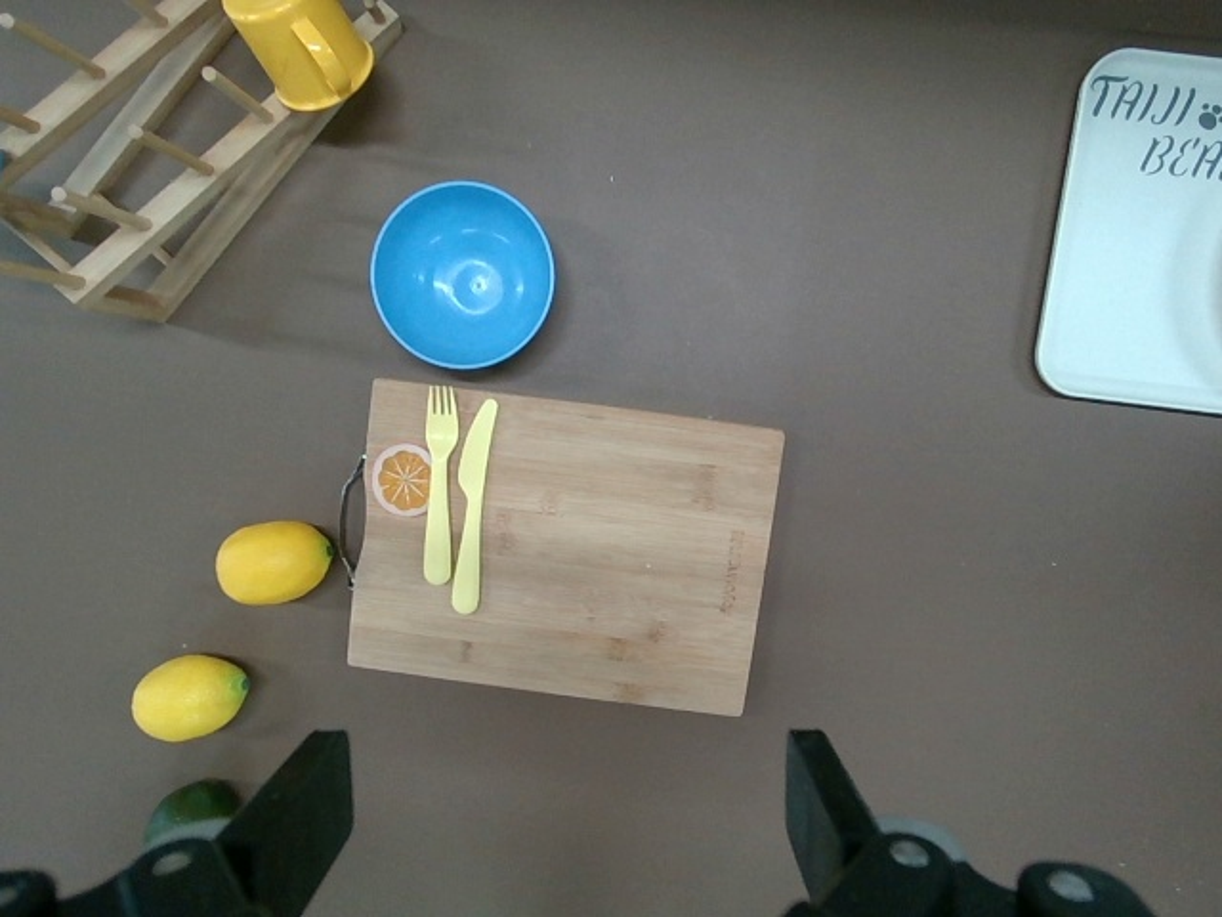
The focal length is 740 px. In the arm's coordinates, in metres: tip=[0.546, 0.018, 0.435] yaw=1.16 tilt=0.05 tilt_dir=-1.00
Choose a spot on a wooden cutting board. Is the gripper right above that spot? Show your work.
Wooden cutting board: pixel (625, 516)
Where the gripper would land: (617, 478)
Error right in the picture ≈ 0.005 m
Error up in the picture ≈ -0.032 m
Picture right, in the arm's axes = (cos(yaw), sin(yaw)) = (cos(1.16), sin(1.16)) = (0.399, 0.917)
Picture up, in the arm's axes = (-sin(yaw), cos(yaw)) = (-0.917, 0.399)
Move = error right × picture right + error up × picture up = 0.005 × (0.399, 0.917) + (-0.032) × (-0.917, 0.399) = (0.031, -0.008) m
New position = tip + move = (0.546, 0.018) + (0.031, -0.008) = (0.577, 0.010) m
Length of the move = √(0.031² + (-0.008)²) = 0.032 m
Lined up (within 0.02 m)? 0.032 ≥ 0.02, so no
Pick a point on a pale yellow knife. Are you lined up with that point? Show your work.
Pale yellow knife: pixel (472, 467)
Where the gripper would land: (617, 478)
Error right in the picture ≈ -0.114 m
Error up in the picture ≈ 0.011 m
Picture right, in the arm's axes = (cos(yaw), sin(yaw)) = (cos(1.16), sin(1.16)) = (0.399, 0.917)
Picture up, in the arm's axes = (-sin(yaw), cos(yaw)) = (-0.917, 0.399)
Move = error right × picture right + error up × picture up = -0.114 × (0.399, 0.917) + 0.011 × (-0.917, 0.399) = (-0.056, -0.100) m
New position = tip + move = (0.546, 0.018) + (-0.056, -0.100) = (0.490, -0.082) m
Length of the move = √((-0.056)² + (-0.100)²) = 0.115 m
Lined up (within 0.02 m)? 0.115 ≥ 0.02, so no
